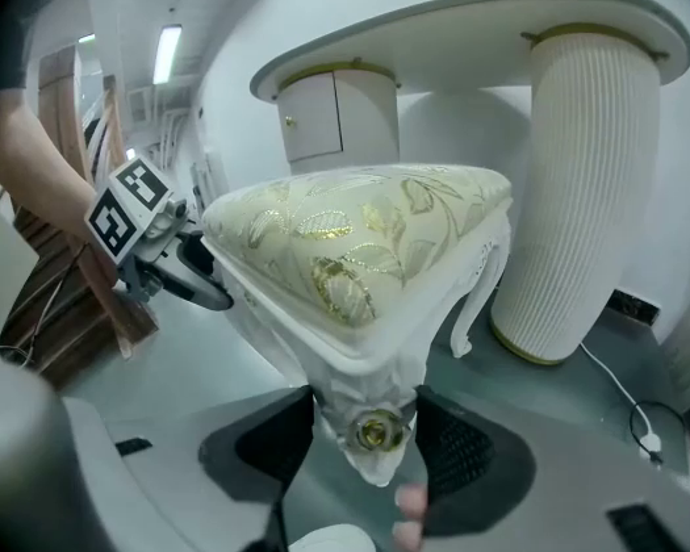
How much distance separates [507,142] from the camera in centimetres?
32.3

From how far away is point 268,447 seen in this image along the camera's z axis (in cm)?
5.7

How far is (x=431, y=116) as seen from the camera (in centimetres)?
41.7

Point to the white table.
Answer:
(473,15)

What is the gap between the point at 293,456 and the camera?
69 mm

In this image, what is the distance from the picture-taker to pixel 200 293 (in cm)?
20.2

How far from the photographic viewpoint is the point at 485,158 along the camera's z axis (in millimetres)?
377

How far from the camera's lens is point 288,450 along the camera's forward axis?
67 millimetres

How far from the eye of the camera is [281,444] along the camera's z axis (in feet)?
0.210
